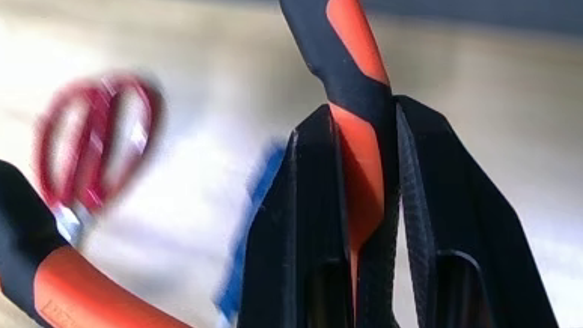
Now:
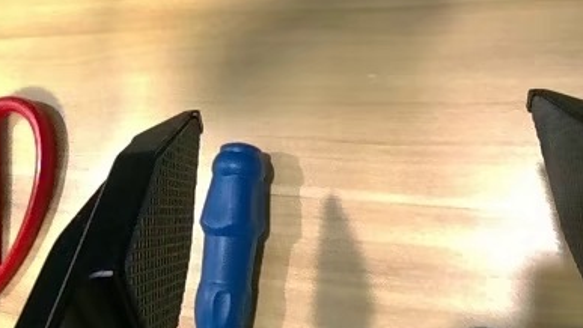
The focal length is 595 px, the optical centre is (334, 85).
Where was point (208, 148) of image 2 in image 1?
[263, 143]
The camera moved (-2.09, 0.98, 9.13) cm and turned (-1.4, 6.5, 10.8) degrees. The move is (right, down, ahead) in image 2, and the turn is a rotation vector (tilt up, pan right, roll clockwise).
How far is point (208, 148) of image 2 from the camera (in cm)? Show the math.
Same point in image 1: (263, 143)
Lens distortion: small
Corrected for the turn = (263, 143) rotated by (1.4, -6.5, -10.8) degrees = (205, 148)
Shift in x = 205 - 208 = -3 px, too small to triangulate
Depth ≈ 23.8 cm
